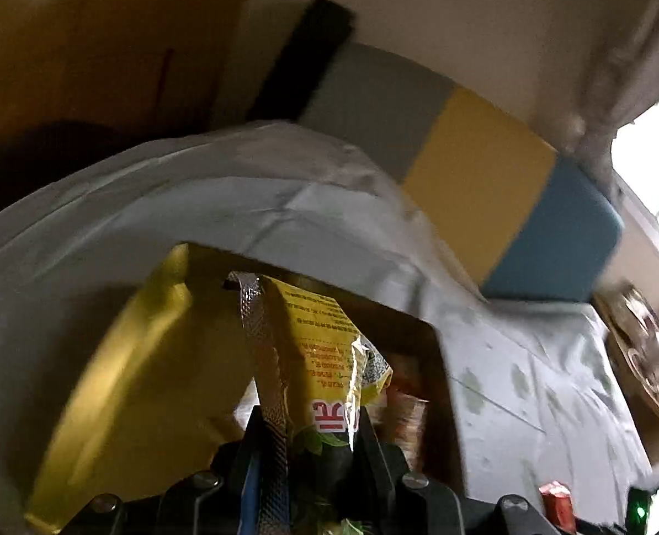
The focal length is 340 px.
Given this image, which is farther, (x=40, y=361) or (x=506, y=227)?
(x=506, y=227)

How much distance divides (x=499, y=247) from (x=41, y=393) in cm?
110.1

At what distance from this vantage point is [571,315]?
91.9cm

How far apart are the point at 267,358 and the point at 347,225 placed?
48.5 centimetres

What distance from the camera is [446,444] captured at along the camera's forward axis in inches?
9.64

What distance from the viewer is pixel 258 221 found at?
1.506ft

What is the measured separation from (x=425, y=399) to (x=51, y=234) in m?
0.453

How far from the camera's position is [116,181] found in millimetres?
420

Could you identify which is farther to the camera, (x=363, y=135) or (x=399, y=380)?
(x=363, y=135)

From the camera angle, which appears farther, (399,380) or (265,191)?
(265,191)

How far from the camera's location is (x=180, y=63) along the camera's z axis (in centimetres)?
97.3

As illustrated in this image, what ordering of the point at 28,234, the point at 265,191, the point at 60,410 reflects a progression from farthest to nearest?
the point at 265,191, the point at 28,234, the point at 60,410

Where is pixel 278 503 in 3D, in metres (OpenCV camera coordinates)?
(-0.014, 0.065, 0.077)

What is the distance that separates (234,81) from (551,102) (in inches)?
49.35

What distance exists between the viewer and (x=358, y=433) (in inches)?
3.65

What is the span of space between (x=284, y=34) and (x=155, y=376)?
4.493 ft

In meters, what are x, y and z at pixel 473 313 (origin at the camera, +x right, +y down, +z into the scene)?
(0.235, 0.067, 0.514)

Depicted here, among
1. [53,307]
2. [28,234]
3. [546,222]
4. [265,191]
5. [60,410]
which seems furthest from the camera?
[546,222]

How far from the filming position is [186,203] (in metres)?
0.427

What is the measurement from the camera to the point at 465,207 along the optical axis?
0.960 metres

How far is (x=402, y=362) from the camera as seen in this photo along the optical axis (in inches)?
12.78

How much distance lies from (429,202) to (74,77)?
106.7 cm

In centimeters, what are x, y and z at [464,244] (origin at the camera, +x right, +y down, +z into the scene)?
(41.5, -8.3, 99.2)
